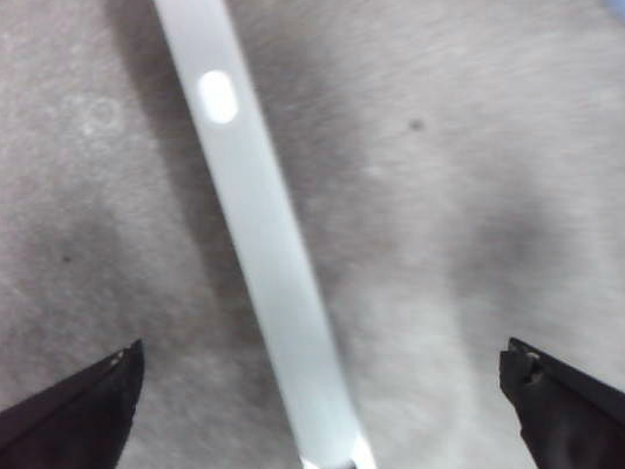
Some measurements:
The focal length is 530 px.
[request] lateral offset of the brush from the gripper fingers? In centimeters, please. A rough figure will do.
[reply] 2 left
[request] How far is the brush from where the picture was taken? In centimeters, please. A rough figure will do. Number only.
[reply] 16
